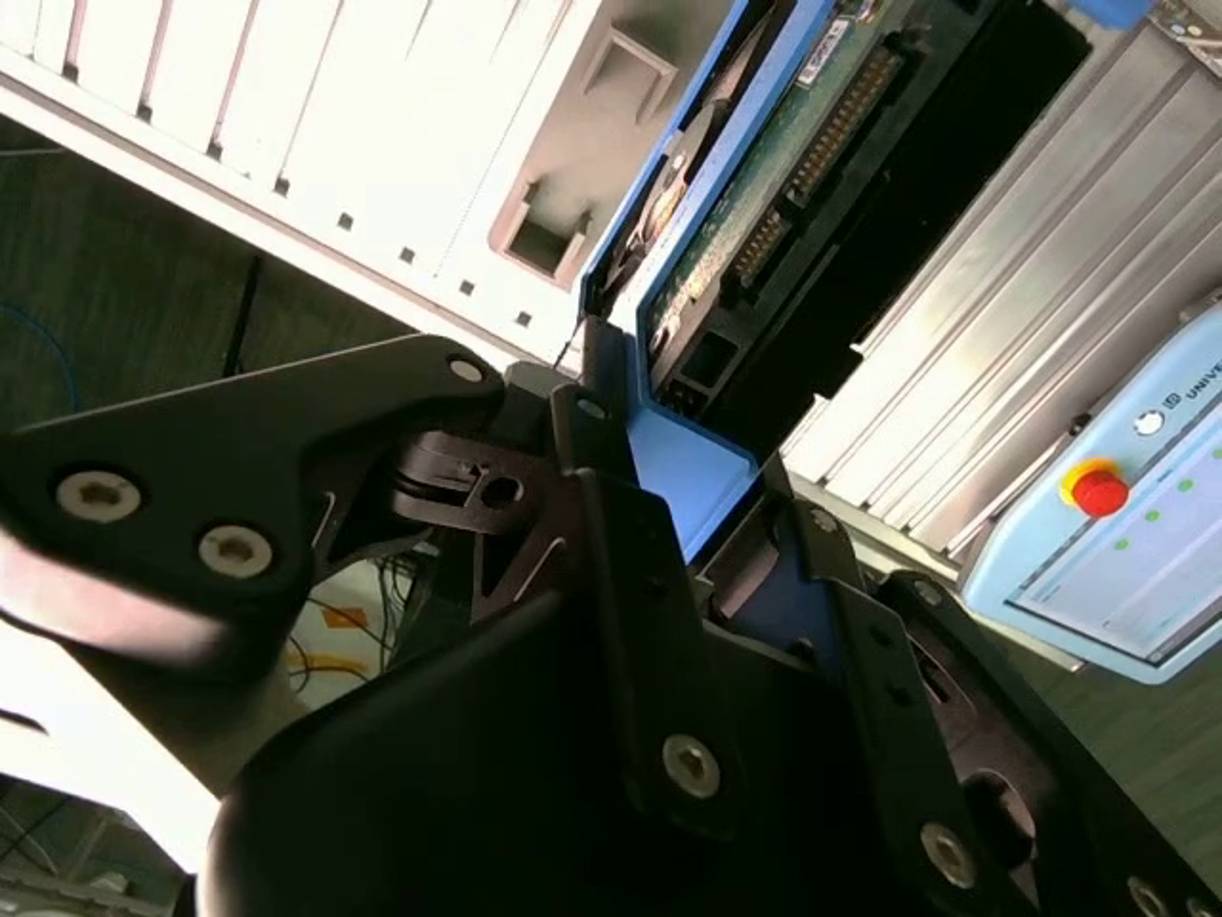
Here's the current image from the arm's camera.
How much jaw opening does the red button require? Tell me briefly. I'd estimate 0.03 m.
